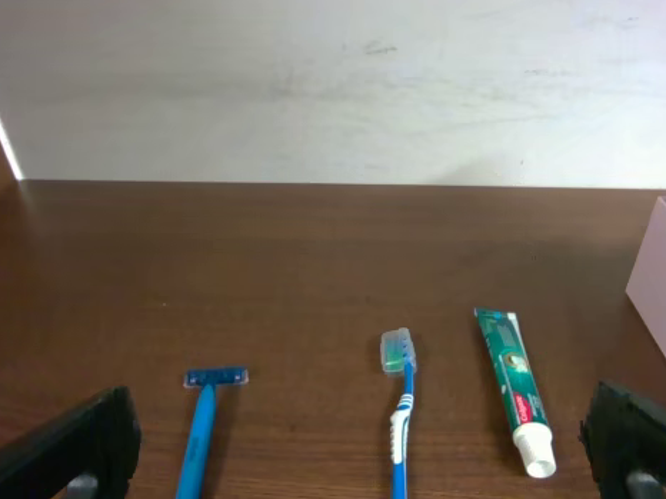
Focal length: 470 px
Operator: Cropping away the half of the image without the toothpaste tube, which half would be kept, right or left?
Robot: Right
Operator: Is it true that the toothpaste tube is anywhere but the right half of the image?
Robot: No
